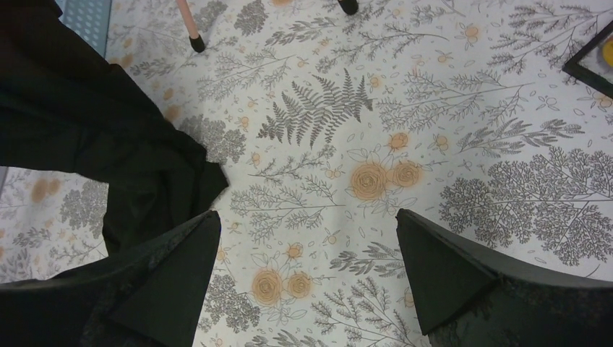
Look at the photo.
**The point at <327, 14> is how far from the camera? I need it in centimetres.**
42.5 centimetres

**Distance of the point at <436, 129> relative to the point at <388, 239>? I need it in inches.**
5.1 inches

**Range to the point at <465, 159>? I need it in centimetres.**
32.0 centimetres

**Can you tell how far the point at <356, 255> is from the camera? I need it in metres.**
0.339 metres

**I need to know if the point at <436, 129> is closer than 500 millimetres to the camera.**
yes

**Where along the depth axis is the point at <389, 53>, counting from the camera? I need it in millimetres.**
377 millimetres

